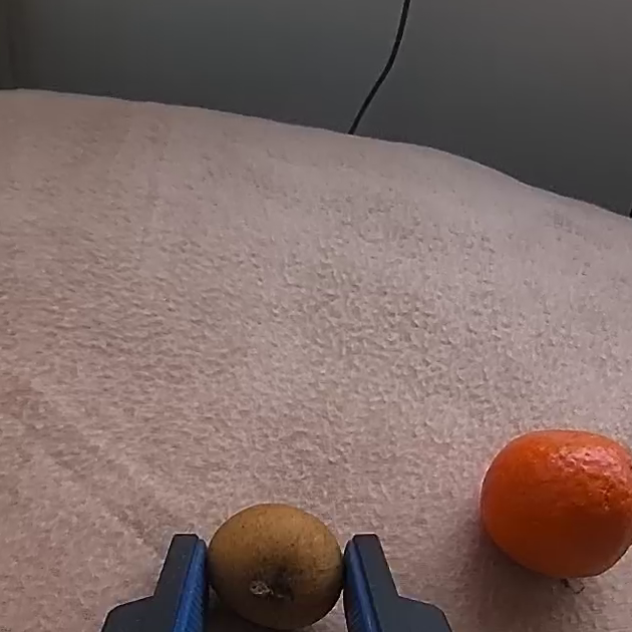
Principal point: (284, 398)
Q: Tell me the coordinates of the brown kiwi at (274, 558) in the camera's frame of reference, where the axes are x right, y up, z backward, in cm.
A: (0.0, -3.0, -11.0)
